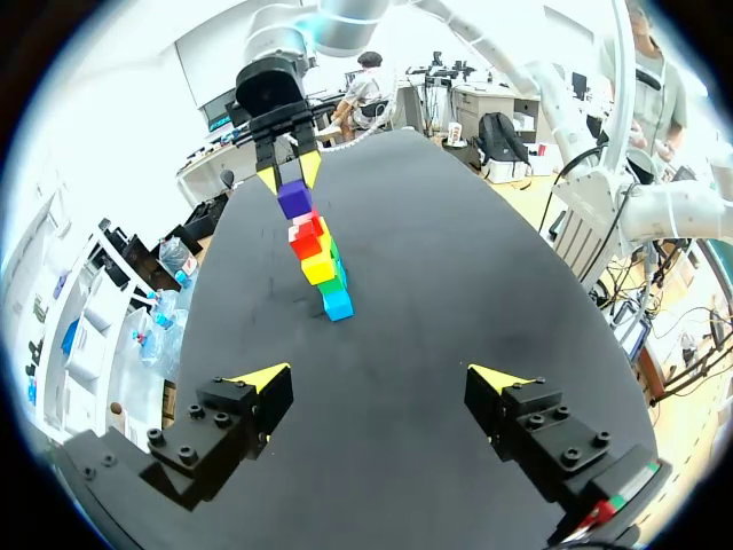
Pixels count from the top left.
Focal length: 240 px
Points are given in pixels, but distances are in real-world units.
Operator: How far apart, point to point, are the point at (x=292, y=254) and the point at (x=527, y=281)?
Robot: 1.3 ft
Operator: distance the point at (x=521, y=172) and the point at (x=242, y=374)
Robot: 7.3 ft
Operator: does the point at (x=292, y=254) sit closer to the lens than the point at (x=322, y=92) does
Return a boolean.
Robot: true
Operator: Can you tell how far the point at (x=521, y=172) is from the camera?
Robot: 5.4 ft
